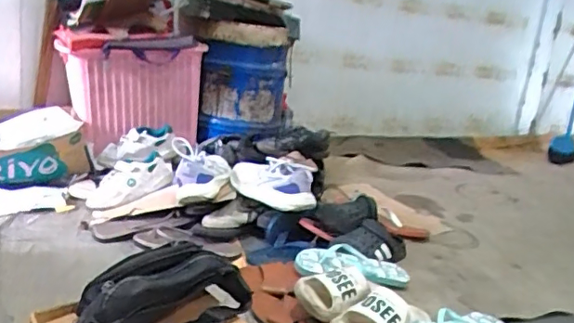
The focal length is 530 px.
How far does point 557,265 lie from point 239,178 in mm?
824

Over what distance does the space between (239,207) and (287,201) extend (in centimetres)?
14.0

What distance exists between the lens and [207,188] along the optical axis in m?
1.27

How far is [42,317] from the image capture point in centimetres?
77.7

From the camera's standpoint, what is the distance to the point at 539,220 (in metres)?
1.64

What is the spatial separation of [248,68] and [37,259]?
917 millimetres

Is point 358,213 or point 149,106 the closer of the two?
point 358,213

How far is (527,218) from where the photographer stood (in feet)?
5.40

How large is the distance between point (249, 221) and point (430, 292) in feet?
1.48

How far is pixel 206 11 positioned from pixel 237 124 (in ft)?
1.26

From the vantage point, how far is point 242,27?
1.77 m

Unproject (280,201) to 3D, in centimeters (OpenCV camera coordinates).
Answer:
(-1.6, 9.4, 124.4)

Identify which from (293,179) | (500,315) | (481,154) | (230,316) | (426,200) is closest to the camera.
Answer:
(230,316)

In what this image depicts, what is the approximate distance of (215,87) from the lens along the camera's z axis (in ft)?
5.93

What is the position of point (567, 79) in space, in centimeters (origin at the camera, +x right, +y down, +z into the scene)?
(136.5, -40.1, 260.2)

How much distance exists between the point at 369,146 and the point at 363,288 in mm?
1317

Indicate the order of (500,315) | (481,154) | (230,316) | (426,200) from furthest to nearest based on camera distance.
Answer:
(481,154) → (426,200) → (500,315) → (230,316)

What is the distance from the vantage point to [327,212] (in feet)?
4.15

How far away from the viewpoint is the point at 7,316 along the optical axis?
0.93m

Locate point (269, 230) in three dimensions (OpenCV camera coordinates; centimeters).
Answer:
(-4.1, 16.5, 126.9)

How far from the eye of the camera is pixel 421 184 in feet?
6.12

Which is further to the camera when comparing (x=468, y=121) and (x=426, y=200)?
(x=468, y=121)

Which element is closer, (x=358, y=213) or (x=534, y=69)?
(x=358, y=213)
